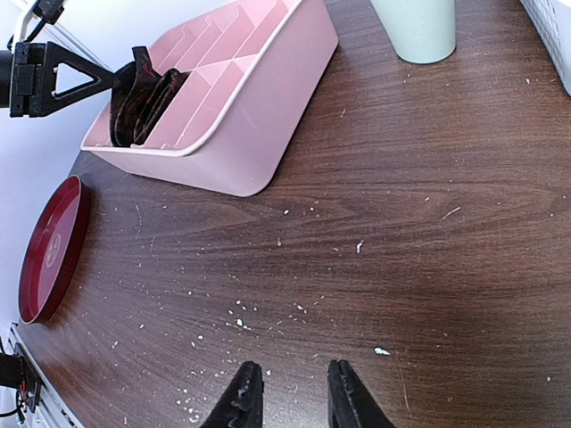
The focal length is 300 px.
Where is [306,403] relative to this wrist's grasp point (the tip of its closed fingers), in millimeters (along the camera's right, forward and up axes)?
(9, 70, -64)

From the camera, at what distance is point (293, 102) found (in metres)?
0.247

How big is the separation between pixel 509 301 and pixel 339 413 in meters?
0.125

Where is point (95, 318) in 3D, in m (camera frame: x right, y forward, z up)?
(-0.239, 0.303, -0.131)

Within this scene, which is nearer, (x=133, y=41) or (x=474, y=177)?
(x=474, y=177)

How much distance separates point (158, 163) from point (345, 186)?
156 mm

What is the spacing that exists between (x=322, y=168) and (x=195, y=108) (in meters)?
0.155

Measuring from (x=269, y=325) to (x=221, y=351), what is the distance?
0.152ft

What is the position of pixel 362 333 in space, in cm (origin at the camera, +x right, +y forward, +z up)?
(4.4, 16.8, -7.2)

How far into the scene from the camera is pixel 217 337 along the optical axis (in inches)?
8.41

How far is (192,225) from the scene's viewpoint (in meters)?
0.282

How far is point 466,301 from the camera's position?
146mm

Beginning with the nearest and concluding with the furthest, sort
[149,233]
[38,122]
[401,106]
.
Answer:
[401,106] → [149,233] → [38,122]

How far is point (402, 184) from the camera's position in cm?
19.7

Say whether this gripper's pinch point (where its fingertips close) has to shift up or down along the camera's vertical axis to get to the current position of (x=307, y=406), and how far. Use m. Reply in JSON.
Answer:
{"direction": "down", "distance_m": 0.065}

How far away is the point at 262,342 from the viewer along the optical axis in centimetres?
19.5

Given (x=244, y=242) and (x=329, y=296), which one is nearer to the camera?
(x=329, y=296)

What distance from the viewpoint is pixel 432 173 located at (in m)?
0.190

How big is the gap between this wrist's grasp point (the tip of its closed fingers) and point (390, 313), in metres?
0.093

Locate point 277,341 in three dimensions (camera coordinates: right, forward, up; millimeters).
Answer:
(-8, 190, -87)

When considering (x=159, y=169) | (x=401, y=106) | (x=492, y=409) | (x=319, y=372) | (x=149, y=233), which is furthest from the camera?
(x=149, y=233)

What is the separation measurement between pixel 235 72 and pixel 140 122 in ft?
0.369

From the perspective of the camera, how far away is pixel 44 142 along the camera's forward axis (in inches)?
22.63

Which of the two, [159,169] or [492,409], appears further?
[159,169]

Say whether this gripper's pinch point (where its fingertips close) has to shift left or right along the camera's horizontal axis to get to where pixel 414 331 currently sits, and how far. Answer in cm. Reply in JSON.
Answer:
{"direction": "right", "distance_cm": 7.0}

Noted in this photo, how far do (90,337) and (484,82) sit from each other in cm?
48.9

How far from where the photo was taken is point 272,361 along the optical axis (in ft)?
0.609
